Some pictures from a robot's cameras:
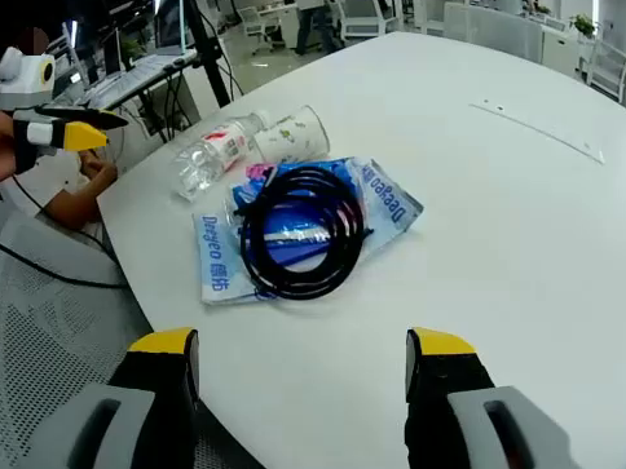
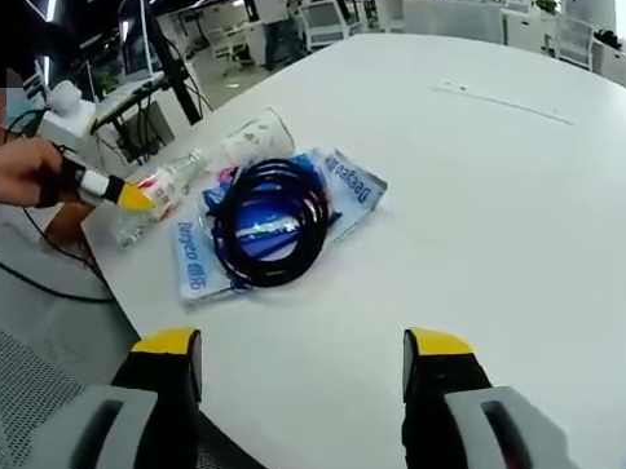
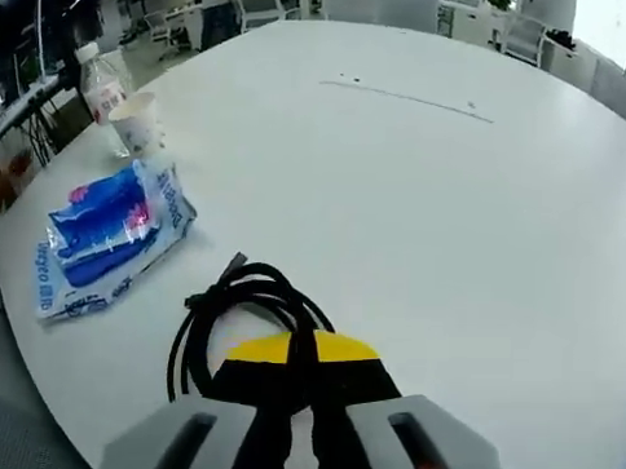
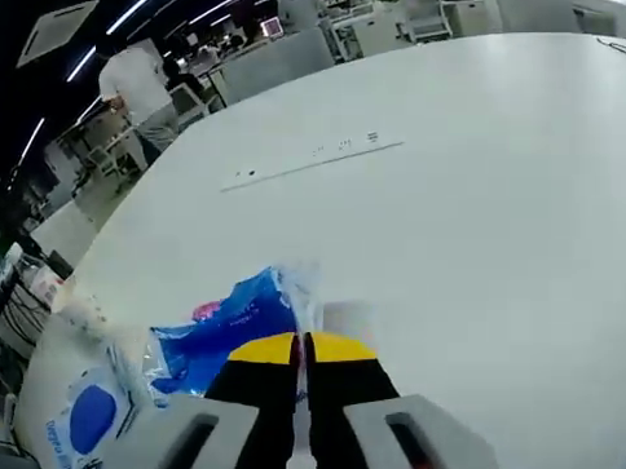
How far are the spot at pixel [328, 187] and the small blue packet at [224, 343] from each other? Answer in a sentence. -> The distance from the spot at pixel [328, 187] to the small blue packet at [224, 343] is 23.0 centimetres.
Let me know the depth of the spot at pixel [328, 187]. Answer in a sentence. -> Relative to the camera, the spot at pixel [328, 187] sits at a depth of 32.8 centimetres.
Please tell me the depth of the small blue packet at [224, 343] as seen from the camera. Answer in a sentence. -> The z-distance from the camera to the small blue packet at [224, 343] is 14.6 centimetres.
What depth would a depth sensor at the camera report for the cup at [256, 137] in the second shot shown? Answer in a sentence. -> The cup at [256, 137] in the second shot shown is at a depth of 31.2 centimetres.
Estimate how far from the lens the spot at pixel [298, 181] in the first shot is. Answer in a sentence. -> The spot at pixel [298, 181] in the first shot has a depth from the camera of 25.1 centimetres.
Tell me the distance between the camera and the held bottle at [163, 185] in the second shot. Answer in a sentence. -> Seen from the camera, the held bottle at [163, 185] in the second shot lies at a depth of 30.8 centimetres.
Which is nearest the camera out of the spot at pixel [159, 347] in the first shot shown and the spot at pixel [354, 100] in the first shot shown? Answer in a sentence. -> Of the spot at pixel [159, 347] in the first shot shown and the spot at pixel [354, 100] in the first shot shown, the one in front from the camera's view is the spot at pixel [159, 347] in the first shot shown.
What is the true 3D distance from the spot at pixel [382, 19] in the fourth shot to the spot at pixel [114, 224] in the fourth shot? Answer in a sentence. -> Measured in 3D, the distance from the spot at pixel [382, 19] in the fourth shot to the spot at pixel [114, 224] in the fourth shot is 320.2 centimetres.
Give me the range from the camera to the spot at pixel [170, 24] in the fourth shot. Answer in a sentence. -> Relative to the camera, the spot at pixel [170, 24] in the fourth shot sits at a depth of 344.4 centimetres.
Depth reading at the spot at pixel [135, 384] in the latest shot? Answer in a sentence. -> Looking through the camera, the spot at pixel [135, 384] in the latest shot is about 21.3 centimetres away.
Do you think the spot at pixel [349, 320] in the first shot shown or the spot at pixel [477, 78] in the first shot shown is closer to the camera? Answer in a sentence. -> Of the spot at pixel [349, 320] in the first shot shown and the spot at pixel [477, 78] in the first shot shown, nearest the camera position is the spot at pixel [349, 320] in the first shot shown.
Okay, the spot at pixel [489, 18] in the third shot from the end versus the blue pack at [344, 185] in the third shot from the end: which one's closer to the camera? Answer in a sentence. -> Of the spot at pixel [489, 18] in the third shot from the end and the blue pack at [344, 185] in the third shot from the end, the camera is closer to the blue pack at [344, 185] in the third shot from the end.
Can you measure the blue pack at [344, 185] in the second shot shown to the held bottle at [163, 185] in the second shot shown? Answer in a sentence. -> The held bottle at [163, 185] in the second shot shown lies at a distance from the blue pack at [344, 185] in the second shot shown of about 22.5 centimetres.
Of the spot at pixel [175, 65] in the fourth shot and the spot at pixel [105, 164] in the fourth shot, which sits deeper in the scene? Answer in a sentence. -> Of the two, the spot at pixel [175, 65] in the fourth shot and the spot at pixel [105, 164] in the fourth shot, the farther is the spot at pixel [105, 164] in the fourth shot.
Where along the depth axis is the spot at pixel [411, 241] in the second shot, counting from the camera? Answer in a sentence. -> The camera depth at the spot at pixel [411, 241] in the second shot is 23.0 centimetres.
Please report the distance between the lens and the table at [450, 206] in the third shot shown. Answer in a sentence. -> The distance between the camera and the table at [450, 206] in the third shot shown comes out to 23.3 centimetres.
